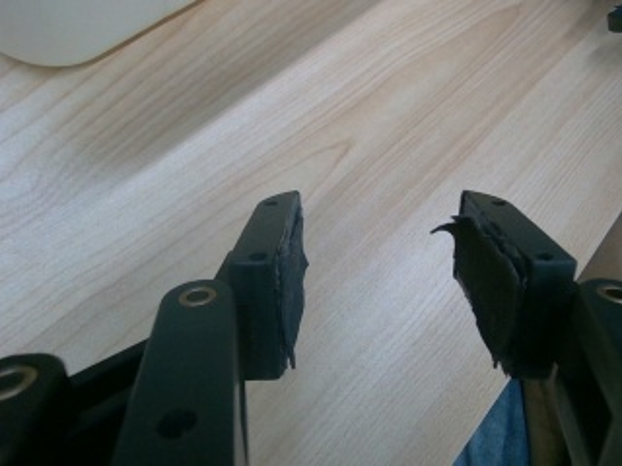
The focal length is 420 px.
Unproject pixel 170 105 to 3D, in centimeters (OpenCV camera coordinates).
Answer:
(-5.6, -5.1, 17.4)

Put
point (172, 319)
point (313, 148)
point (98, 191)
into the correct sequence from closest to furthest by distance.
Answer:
point (172, 319), point (98, 191), point (313, 148)

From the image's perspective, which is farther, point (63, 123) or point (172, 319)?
point (63, 123)

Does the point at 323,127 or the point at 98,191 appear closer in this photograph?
the point at 98,191

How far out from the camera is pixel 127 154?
0.166 meters

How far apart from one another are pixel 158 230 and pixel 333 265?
2.68 inches

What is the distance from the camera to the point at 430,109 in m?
0.202

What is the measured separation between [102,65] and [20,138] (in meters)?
0.041

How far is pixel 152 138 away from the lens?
16.9cm

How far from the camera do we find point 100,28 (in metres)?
0.160

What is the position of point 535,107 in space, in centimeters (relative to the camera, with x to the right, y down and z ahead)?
(12.2, -6.8, 21.8)

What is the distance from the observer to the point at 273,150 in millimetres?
179

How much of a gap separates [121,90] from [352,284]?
119 mm

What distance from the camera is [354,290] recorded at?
0.568 feet

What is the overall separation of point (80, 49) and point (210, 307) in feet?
0.444

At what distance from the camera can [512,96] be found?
217 mm

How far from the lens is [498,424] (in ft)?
0.817

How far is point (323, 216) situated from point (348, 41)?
8.9 centimetres

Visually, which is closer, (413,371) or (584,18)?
(413,371)

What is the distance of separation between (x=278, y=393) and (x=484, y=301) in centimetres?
9.4

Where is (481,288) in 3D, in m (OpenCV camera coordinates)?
(0.039, 0.013, 0.094)

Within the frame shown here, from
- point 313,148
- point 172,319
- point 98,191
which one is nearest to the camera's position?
point 172,319

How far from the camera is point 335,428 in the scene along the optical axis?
15.9cm
